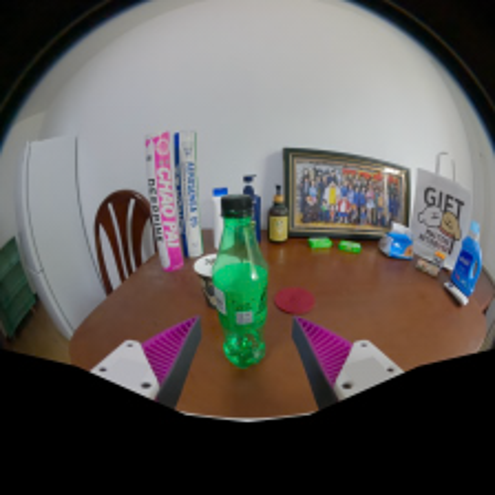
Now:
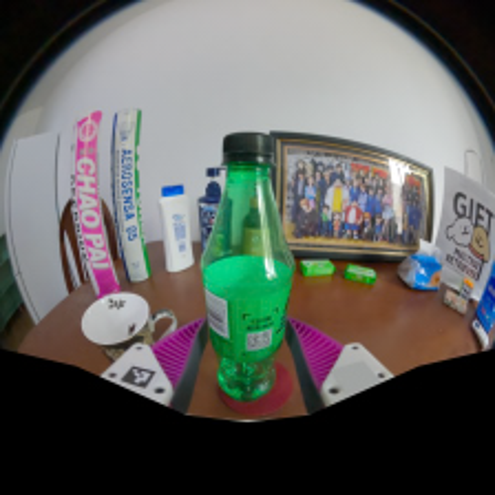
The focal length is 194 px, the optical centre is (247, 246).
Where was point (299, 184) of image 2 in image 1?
[305, 185]
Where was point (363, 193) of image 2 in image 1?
[351, 190]
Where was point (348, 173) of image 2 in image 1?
[340, 176]
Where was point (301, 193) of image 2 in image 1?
[306, 191]
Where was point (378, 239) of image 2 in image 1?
[364, 223]
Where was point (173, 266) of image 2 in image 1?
hidden
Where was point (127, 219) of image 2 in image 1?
[191, 212]
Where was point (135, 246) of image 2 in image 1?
[196, 231]
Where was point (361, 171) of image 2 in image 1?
[349, 174]
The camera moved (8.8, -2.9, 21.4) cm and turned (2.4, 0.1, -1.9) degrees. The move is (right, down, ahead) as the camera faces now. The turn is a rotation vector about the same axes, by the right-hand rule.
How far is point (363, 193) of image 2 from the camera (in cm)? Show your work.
Same point in image 1: (351, 190)
Lens distortion: too large to triangulate
Depth by eye ≈ 47.4 cm
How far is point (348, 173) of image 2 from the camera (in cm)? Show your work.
Same point in image 1: (340, 176)
Lens distortion: too large to triangulate
Depth by eye ≈ 47.0 cm
